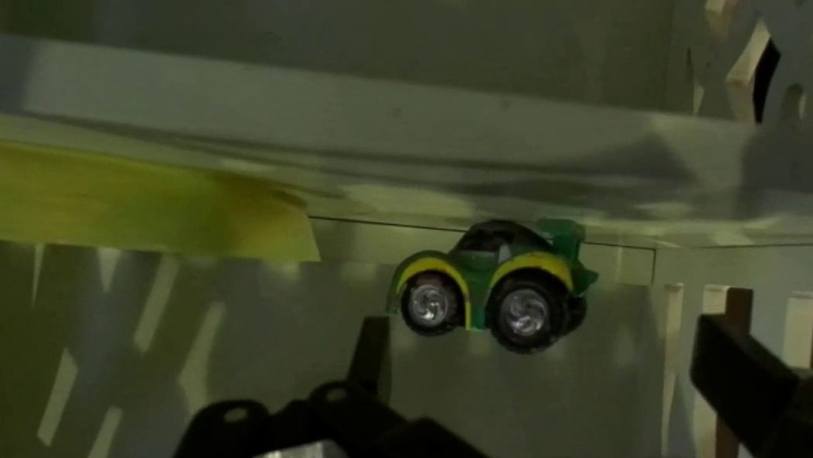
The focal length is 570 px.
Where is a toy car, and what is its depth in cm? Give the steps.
Location: (484, 273)
Edge pixels: (389, 286), (589, 286)
Size in pixels = 589 - 389 = 200 px
Physical size: about 7.7 cm
Distance = focal length * physical size / size in pixels = 570 * 7.7 / 200 = 21.9 cm
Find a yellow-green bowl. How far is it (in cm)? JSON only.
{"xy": [117, 200], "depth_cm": 14.4}
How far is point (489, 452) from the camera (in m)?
0.336
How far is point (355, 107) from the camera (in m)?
0.100
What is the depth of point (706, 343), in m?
0.152
